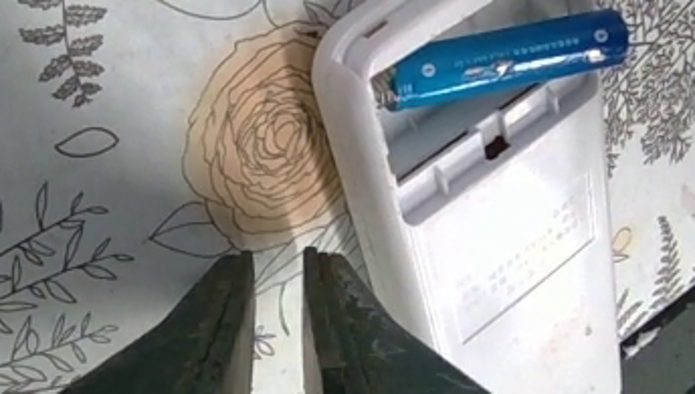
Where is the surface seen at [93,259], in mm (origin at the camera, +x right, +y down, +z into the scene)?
(-39, 10, 133)

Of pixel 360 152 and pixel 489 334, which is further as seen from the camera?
pixel 489 334

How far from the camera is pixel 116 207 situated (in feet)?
0.432

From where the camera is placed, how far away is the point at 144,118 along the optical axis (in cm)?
12.8

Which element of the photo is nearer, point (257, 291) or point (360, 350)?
point (360, 350)

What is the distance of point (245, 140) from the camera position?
0.142 m

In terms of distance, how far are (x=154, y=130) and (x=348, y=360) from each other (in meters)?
0.054

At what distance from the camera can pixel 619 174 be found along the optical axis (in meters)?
0.216

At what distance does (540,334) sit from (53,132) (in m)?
0.112

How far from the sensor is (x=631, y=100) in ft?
0.677

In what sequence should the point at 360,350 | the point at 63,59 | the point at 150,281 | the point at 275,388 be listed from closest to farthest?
the point at 360,350 → the point at 63,59 → the point at 150,281 → the point at 275,388

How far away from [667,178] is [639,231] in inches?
0.61

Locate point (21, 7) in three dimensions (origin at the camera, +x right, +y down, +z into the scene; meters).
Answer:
(-0.043, -0.025, 0.110)

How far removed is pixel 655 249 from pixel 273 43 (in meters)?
0.147

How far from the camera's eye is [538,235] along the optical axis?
0.173 meters

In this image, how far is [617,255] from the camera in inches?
9.08

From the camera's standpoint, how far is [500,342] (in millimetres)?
178

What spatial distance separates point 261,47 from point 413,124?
2.8 cm

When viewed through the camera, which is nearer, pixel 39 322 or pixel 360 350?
pixel 360 350

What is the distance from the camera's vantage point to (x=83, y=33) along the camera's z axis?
0.384ft

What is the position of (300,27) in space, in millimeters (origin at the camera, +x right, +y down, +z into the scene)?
(-8, -27, 139)

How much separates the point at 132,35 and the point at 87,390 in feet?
0.187

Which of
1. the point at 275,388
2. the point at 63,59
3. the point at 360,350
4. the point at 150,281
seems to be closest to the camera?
the point at 360,350
